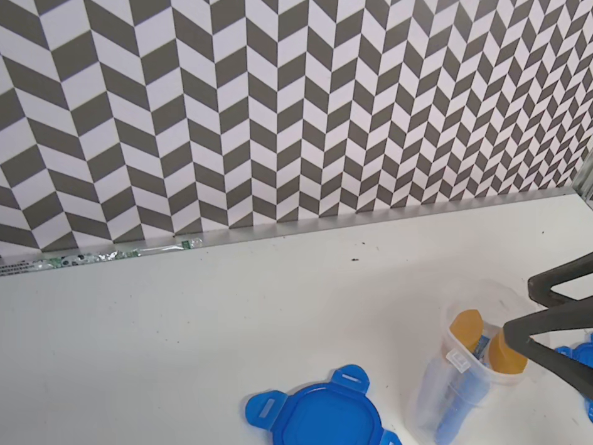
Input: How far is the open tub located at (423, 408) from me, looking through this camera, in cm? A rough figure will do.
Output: I'd say 31 centimeters.
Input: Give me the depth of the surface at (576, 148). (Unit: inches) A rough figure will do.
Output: It's roughly 25 inches from the lens.
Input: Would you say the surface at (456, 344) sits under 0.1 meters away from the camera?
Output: no
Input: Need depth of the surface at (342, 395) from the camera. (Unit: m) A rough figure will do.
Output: I'd estimate 0.37 meters.
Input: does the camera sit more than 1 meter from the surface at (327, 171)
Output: no
